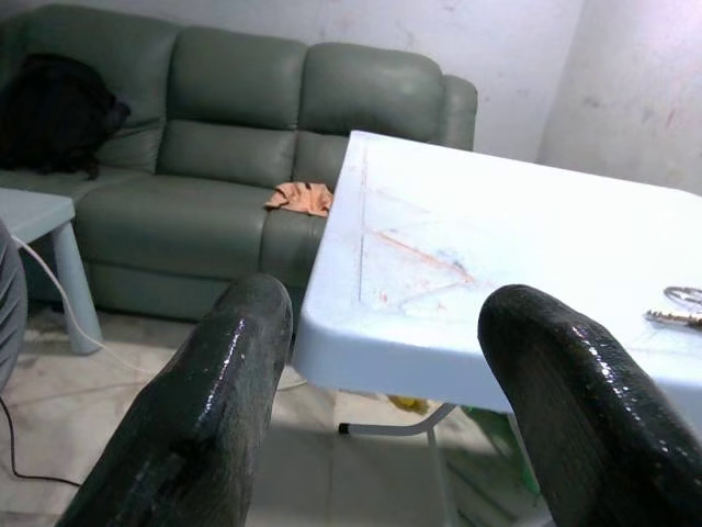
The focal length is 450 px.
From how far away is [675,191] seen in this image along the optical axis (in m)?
0.931

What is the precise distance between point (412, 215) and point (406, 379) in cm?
26.6

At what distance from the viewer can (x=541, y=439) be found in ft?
0.254

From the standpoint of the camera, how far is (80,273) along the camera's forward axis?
117.2cm

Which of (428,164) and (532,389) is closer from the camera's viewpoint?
(532,389)

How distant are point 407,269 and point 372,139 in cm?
57.7

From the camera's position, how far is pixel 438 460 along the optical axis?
1064 millimetres

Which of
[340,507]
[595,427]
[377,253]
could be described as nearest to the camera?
[595,427]

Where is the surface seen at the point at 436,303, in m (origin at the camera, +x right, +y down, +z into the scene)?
(0.057, 0.029, 0.317)

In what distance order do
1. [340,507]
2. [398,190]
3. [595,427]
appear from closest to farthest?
[595,427] → [398,190] → [340,507]

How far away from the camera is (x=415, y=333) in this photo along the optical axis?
276mm

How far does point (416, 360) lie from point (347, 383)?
0.046 meters

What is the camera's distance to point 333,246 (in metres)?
0.384

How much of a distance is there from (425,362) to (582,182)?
2.409ft

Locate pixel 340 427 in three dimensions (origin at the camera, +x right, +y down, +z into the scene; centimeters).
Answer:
(-3.6, 41.3, 112.2)

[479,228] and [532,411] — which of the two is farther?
[479,228]

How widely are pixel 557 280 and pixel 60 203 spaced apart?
3.694 feet

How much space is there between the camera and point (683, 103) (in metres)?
1.168

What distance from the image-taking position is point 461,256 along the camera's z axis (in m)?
0.412

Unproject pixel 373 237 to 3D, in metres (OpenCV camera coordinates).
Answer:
(0.017, -0.023, 0.422)

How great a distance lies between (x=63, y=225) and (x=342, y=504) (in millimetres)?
928

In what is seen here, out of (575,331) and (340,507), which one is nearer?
(575,331)

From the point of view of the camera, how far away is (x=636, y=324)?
1.111 ft
